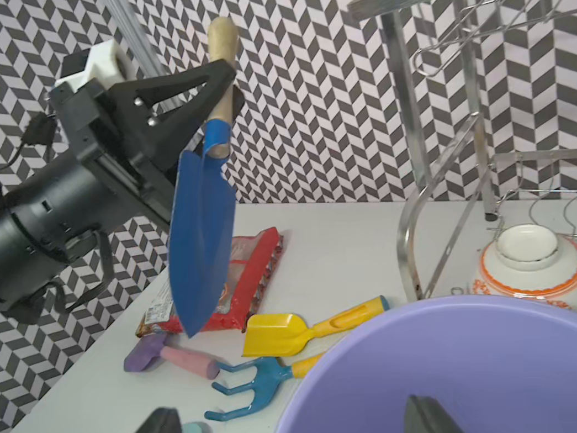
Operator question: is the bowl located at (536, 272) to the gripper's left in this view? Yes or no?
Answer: no
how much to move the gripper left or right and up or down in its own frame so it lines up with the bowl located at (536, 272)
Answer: right: 219 millimeters / down: 95 millimeters
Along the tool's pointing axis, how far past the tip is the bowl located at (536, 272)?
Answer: about 192 millimeters
